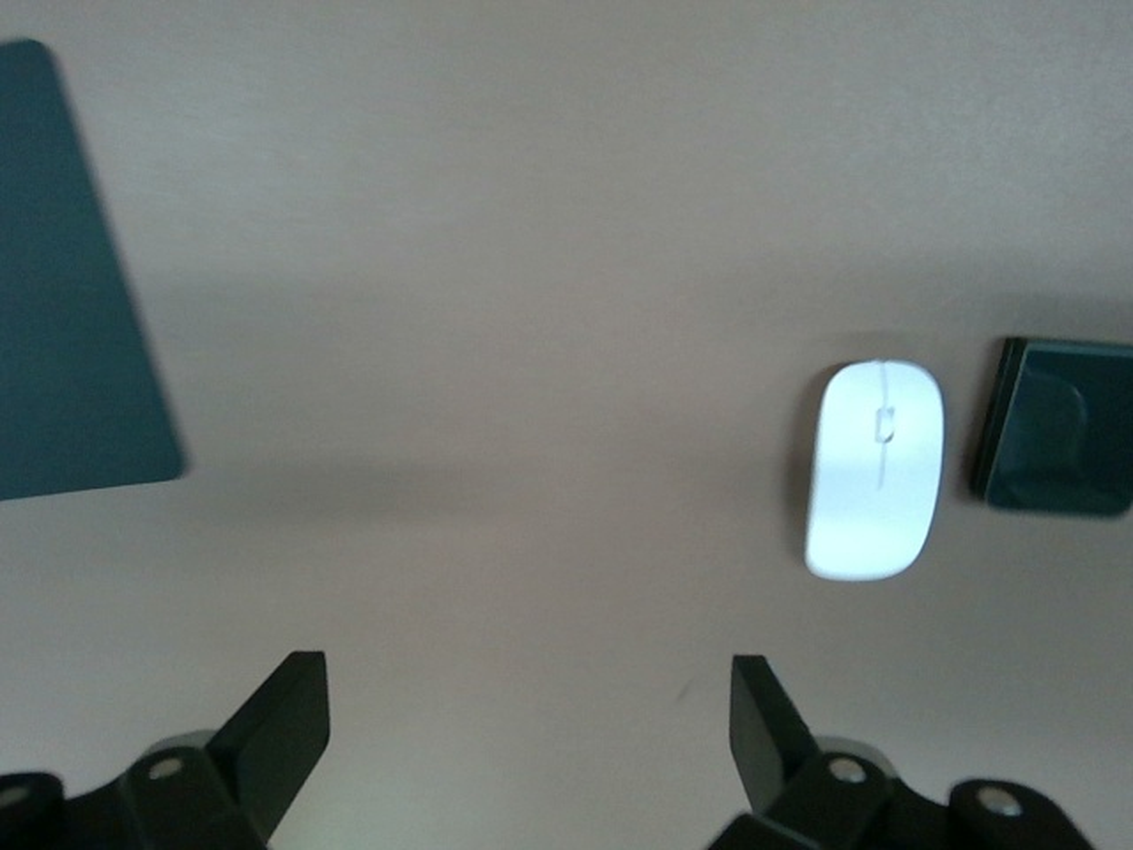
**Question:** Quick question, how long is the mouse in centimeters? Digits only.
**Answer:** 11.1

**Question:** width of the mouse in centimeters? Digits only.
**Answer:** 5.8

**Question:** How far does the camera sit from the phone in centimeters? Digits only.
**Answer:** 32.0

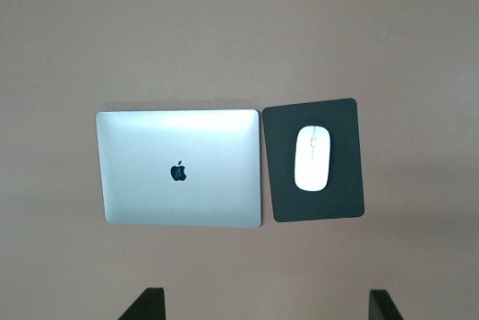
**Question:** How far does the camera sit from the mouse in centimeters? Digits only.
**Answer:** 59.3

